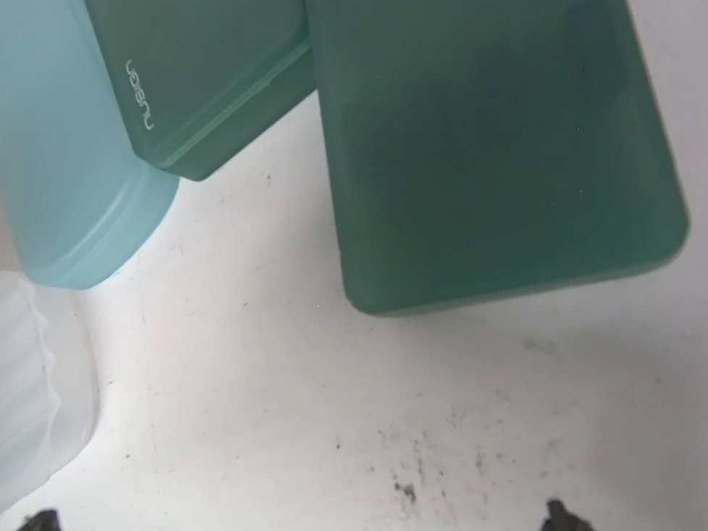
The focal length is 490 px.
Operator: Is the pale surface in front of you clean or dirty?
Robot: Dirty, with dark specks
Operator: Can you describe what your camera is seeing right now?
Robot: I'm looking at a pale surface with dark specks and smudges on it. Two dark green cases or boxes lie at the top, with a light blue translucent object at the upper left and a whitish translucent one with a wavy ridge below it. Small dark tips, probably my gripper's, show at the bottom edge.
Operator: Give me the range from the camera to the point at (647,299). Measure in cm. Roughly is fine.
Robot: 12 cm, roughly.
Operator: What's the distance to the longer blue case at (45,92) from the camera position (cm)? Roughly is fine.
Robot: Estimated at 18 cm.
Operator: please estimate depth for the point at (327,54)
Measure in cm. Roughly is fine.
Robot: About 13 cm from the camera.
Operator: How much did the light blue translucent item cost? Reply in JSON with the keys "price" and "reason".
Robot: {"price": null, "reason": "I can't tell what it cost from the image; no price is visible."}
